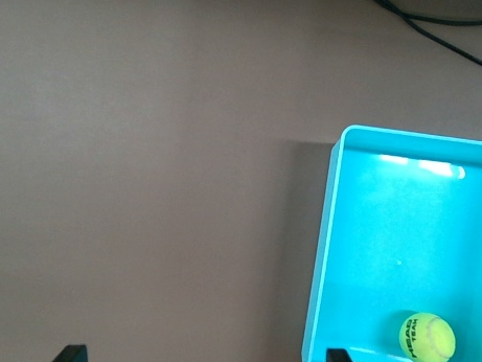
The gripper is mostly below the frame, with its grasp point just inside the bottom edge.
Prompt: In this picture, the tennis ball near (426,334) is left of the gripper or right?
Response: right

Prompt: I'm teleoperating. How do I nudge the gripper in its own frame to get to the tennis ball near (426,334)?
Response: right 0.244 m, then down 0.128 m, then forward 0.310 m

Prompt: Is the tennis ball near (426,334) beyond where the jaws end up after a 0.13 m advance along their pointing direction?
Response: yes

